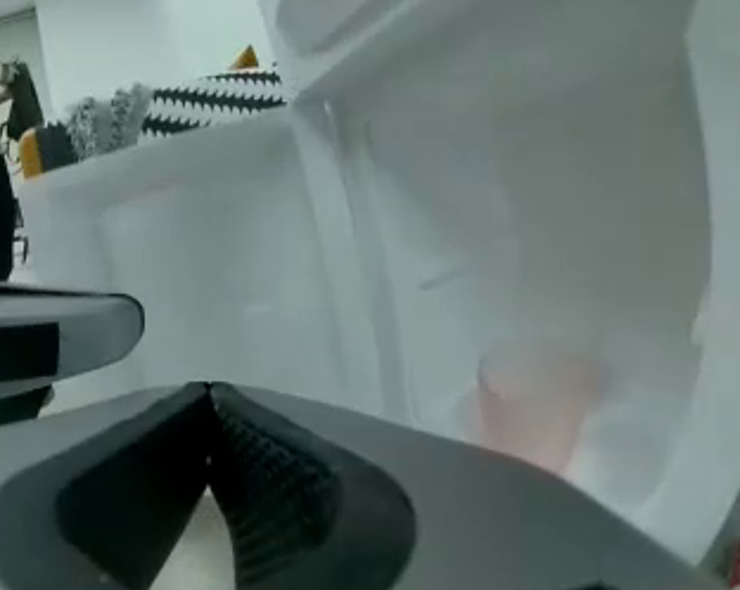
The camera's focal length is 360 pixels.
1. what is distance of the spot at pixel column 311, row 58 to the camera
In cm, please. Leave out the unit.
20.4
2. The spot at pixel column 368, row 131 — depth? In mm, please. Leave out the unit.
274
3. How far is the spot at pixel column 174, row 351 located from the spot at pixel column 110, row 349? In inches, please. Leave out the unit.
9.2
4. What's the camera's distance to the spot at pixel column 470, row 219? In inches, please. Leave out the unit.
13.0
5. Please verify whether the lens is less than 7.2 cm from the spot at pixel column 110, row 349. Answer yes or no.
no
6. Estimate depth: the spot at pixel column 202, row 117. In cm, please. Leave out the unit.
47.8
